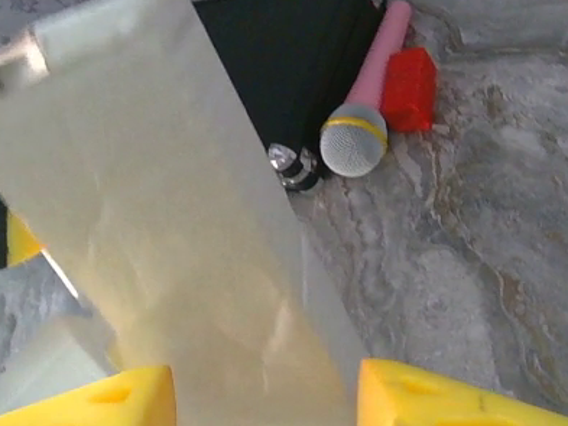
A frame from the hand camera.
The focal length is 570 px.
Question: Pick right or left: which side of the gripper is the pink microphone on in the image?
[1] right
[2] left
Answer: 1

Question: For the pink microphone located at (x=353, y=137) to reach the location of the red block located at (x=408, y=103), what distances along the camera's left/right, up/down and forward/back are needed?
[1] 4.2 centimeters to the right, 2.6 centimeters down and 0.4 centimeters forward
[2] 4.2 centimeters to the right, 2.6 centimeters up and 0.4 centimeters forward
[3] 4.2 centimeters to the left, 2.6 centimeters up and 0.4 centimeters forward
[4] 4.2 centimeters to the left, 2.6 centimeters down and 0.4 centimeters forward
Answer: 2

